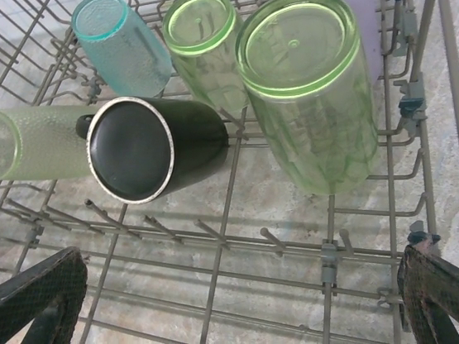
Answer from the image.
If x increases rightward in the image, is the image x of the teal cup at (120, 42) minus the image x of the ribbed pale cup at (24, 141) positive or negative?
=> positive
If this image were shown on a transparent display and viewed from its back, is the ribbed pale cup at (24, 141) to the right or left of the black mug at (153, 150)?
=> right
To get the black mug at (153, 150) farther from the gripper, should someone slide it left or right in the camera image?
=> left
